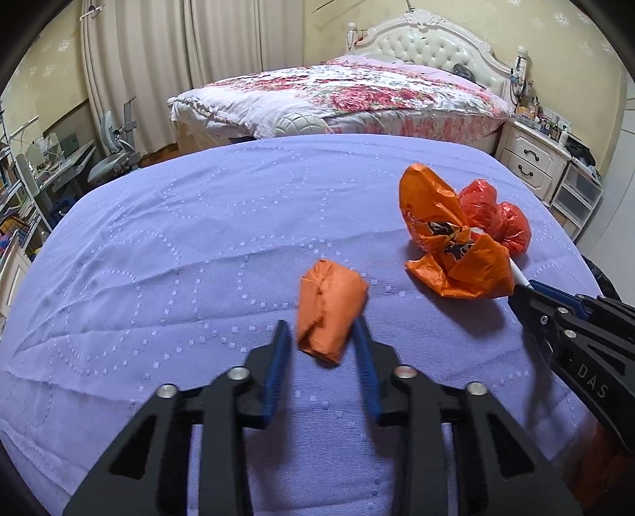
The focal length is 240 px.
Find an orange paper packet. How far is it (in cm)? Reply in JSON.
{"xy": [333, 291], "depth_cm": 12.5}
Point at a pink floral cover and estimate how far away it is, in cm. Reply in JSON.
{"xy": [358, 93], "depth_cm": 51.3}
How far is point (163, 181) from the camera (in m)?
0.25
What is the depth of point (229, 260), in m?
0.16
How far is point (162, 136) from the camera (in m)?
1.88
